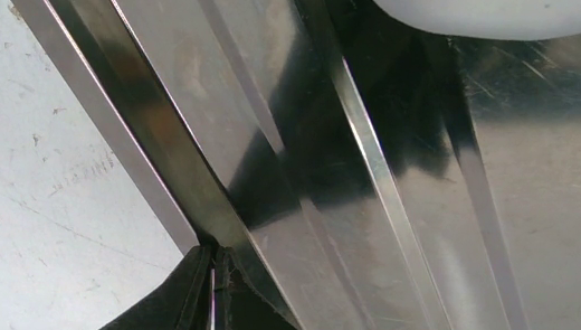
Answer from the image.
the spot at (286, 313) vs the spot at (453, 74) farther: The spot at (286, 313).
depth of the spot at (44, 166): 15.9cm.
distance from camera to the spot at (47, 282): 20.0cm.
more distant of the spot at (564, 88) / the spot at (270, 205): The spot at (270, 205).
